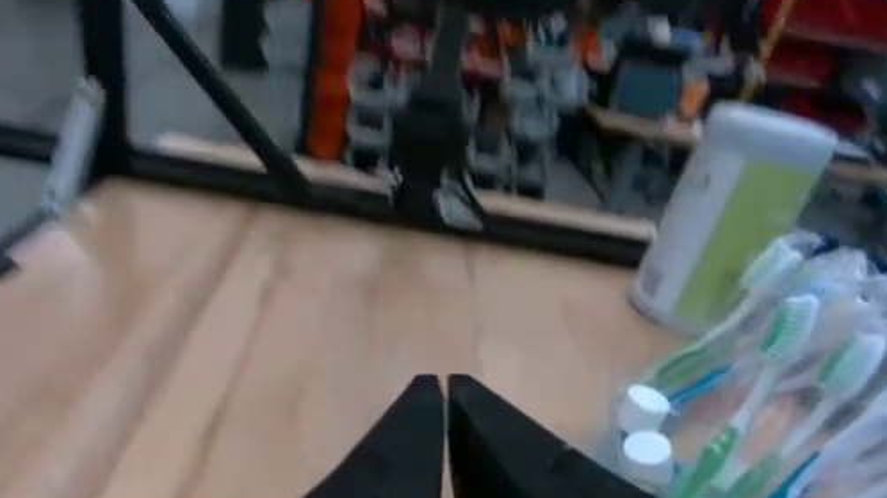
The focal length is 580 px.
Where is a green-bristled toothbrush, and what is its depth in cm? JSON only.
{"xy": [797, 313], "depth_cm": 25.8}
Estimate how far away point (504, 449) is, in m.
0.07
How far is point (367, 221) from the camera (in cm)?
69.0
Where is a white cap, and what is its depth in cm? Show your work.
Position in the image: (645, 449)
Edge pixels: (620, 458), (672, 458)
Apparent size = 672 - 620 = 52 px
Real size ~ 2.4 cm
Distance from the camera = focal length * real size / apparent size = 580 * 2.4 / 52 = 26.8 cm
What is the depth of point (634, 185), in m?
2.81
